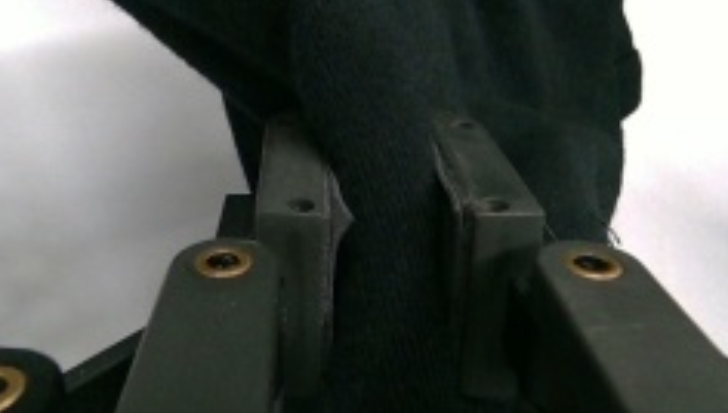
Q1. Guess how far the point at (66,312) is from the lens. Give it in mm.
A1. 192 mm

Q2. Based on this photo, what's the distance between the point at (720,78) and the point at (66,312), in mm?
A2. 409 mm

Q3. Which is the more faraway one, the point at (189,309) or the point at (720,78)?
A3. the point at (720,78)

Q4. Report the depth value at the point at (362,211). Give it in mm.
A4. 95 mm

